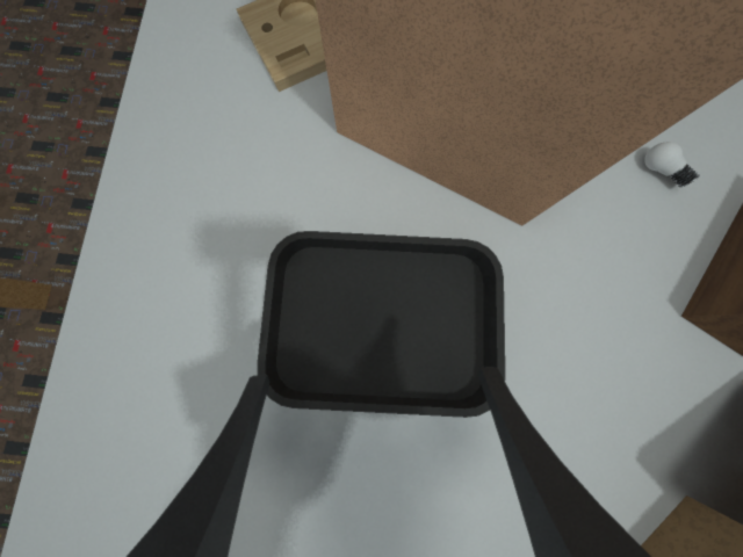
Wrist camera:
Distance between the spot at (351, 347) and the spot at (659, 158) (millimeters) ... 245
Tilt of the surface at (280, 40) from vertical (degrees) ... 90
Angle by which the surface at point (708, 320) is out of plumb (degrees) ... 1
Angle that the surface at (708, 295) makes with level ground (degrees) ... 90
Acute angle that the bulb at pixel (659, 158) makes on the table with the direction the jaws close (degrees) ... 52
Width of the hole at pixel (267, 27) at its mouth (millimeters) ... 9
